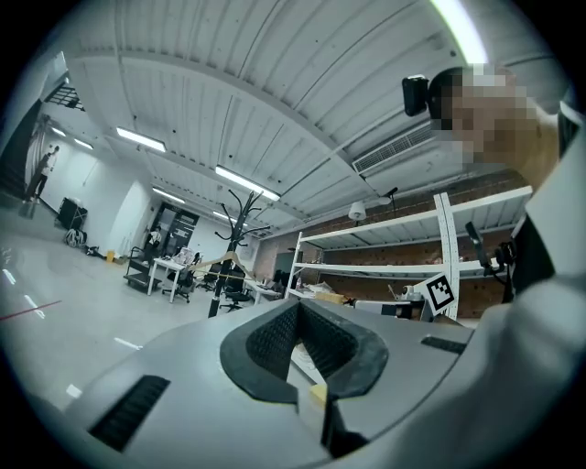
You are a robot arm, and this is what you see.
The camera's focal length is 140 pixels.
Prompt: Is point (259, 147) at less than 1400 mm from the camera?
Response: No.

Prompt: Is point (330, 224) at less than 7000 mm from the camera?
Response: Yes.

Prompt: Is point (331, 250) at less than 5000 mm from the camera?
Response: Yes.

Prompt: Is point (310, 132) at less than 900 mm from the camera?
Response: No.

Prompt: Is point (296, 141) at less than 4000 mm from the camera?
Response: Yes.

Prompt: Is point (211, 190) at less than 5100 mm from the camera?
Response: Yes.

